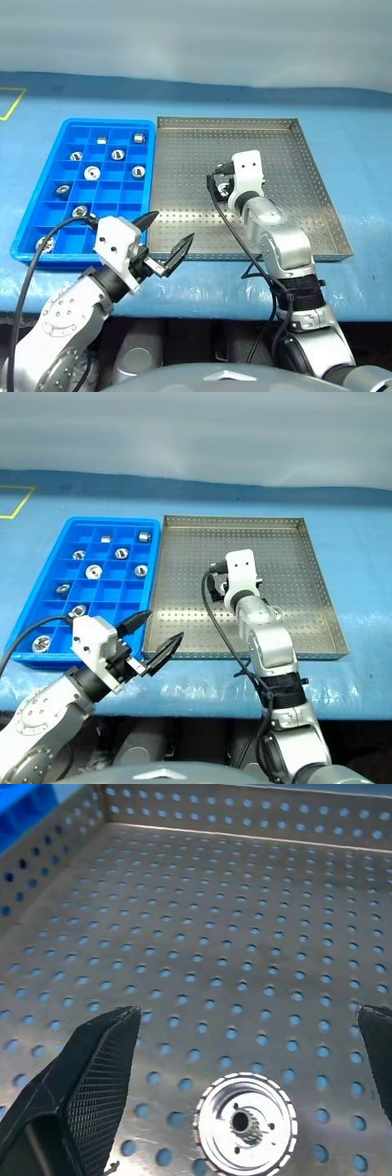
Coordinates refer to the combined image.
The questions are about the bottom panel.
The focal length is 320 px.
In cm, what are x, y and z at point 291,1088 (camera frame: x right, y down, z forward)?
(6.1, 6.8, 19.9)

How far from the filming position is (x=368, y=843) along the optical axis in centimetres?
34.2

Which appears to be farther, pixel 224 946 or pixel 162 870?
pixel 162 870

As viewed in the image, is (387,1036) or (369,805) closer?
(387,1036)

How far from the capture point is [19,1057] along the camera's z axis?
8.83 inches

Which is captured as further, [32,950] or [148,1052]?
[32,950]

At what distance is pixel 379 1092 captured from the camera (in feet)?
0.29

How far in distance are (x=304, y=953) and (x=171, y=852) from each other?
0.19 m

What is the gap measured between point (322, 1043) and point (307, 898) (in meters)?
0.15

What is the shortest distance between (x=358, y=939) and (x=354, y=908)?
0.130 ft

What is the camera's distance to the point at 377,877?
31.7cm

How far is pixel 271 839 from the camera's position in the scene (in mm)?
365

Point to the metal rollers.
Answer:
[245, 1125]

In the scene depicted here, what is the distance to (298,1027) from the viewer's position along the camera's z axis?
226mm

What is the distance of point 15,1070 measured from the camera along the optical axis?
0.717ft

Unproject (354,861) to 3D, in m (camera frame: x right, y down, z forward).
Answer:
(0.170, -0.128, 0.334)

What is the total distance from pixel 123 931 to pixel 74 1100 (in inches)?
9.51

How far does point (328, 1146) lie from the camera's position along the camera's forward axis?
0.18 meters
